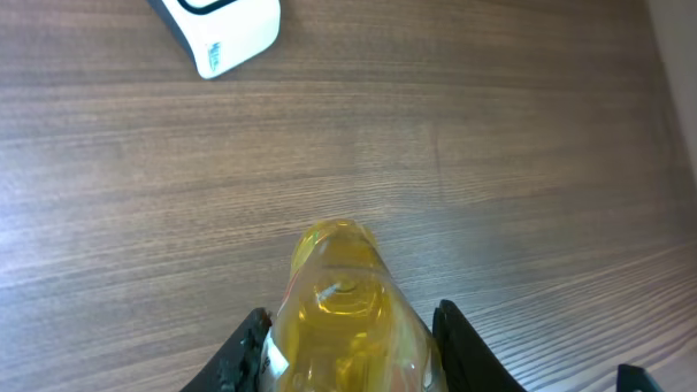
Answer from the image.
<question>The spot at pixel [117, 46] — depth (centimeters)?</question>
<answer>32.9 centimeters</answer>
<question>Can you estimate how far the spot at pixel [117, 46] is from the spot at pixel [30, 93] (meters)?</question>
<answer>0.077 meters</answer>
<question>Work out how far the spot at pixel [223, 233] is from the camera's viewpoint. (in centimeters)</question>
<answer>33.5 centimeters</answer>
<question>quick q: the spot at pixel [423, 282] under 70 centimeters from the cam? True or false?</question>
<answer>True</answer>
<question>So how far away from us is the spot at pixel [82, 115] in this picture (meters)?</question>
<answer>0.312 meters</answer>
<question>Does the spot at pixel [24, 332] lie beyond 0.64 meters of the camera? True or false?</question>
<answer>False</answer>
